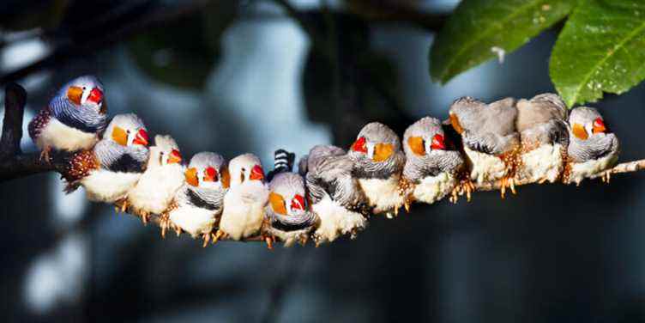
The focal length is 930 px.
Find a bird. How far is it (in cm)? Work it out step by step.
Position in the image: (488, 139)
Endpoints: (471, 97), (503, 196)
Span in the image = √((503 - 471)² + (196 - 97)²) = 104 px
Real span ≈ 7.8 cm
Distance from the camera = focal length × real span / span in the image = 930 × 7.8 / 104 = 69.8 cm
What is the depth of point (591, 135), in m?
0.720
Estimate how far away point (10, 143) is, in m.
0.649
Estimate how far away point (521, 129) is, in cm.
71.4
